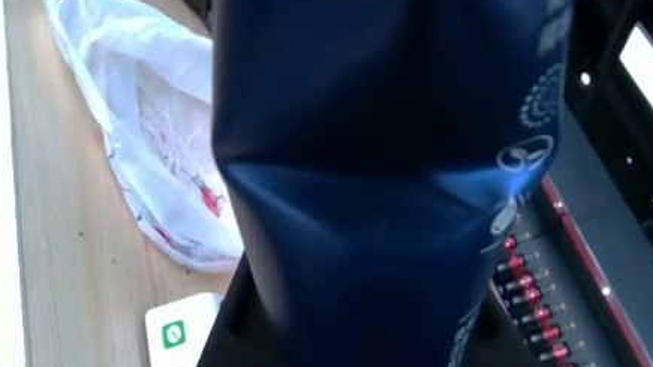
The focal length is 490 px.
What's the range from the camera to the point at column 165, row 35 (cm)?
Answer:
50.4 cm
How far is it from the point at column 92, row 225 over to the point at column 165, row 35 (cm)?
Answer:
23.8 cm
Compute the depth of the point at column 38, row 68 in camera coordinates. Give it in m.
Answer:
0.365 m
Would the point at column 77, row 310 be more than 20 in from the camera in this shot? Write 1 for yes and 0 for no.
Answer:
0
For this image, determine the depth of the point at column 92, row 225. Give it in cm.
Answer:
35.0 cm
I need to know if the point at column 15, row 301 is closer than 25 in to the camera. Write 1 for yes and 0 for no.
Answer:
1
